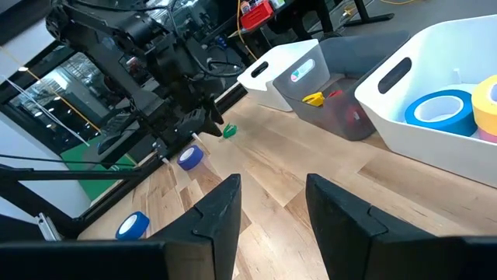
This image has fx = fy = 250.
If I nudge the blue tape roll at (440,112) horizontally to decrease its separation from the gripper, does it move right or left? left
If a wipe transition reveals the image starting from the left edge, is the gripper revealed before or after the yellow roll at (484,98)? before
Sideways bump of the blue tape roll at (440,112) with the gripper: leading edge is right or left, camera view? right
